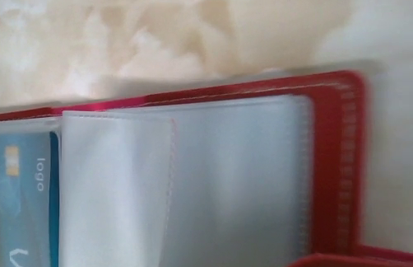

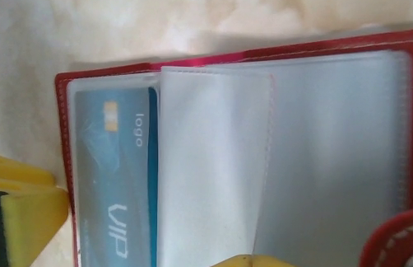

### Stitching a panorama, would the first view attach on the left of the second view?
No.

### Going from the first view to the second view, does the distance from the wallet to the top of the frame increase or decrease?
Decrease.

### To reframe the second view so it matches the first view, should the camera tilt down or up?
Up.

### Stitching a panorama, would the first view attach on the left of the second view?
No.

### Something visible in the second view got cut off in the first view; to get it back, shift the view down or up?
Down.

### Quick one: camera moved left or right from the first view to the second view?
Left.

